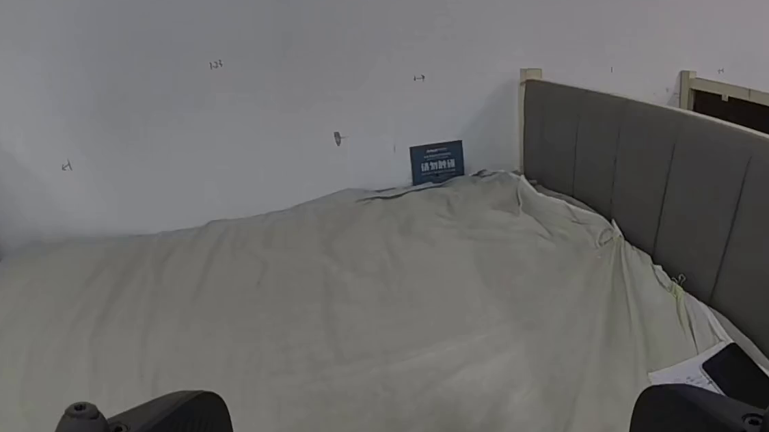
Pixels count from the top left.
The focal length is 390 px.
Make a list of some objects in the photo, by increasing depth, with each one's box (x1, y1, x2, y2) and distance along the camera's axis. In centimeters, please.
white paper sheet: [648, 343, 725, 395]; 44.7 cm
dark blue sign: [409, 140, 465, 185]; 128.8 cm

